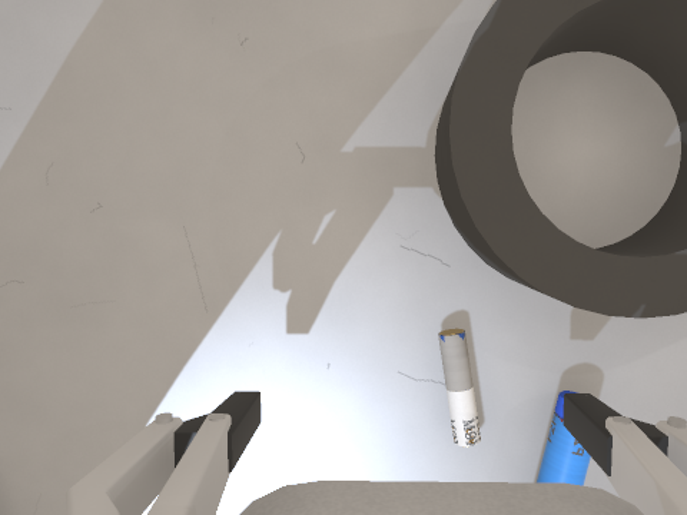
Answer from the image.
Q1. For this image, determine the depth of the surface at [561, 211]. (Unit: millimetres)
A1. 187 mm

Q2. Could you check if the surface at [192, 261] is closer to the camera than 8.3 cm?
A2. nope

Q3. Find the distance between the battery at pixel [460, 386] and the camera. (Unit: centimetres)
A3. 18.5 cm

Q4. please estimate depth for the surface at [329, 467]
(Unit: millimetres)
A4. 202 mm

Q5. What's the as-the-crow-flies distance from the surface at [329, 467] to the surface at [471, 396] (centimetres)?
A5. 6.6 cm

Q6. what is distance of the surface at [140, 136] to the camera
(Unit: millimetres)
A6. 202 mm

